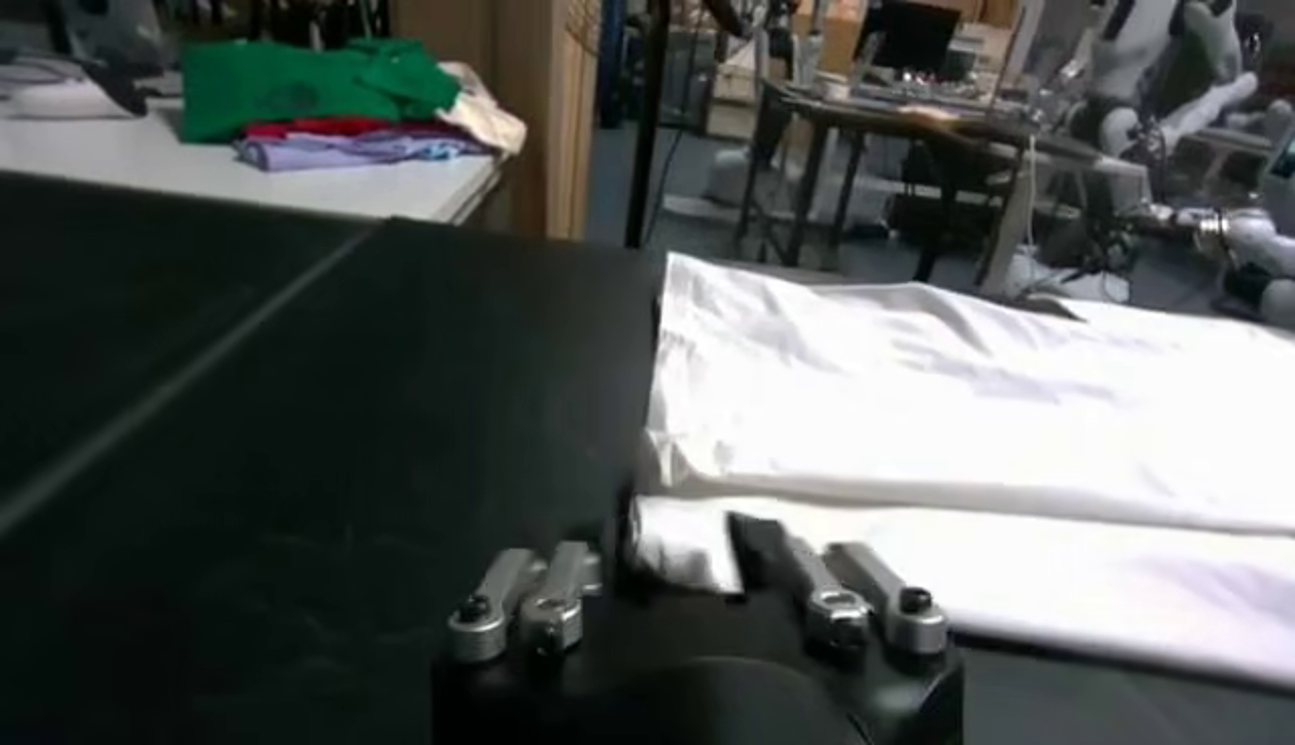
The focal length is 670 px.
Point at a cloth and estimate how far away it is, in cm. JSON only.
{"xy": [257, 81], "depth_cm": 71.7}
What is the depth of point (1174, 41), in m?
2.207
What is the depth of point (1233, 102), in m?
2.223
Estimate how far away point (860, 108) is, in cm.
211.2
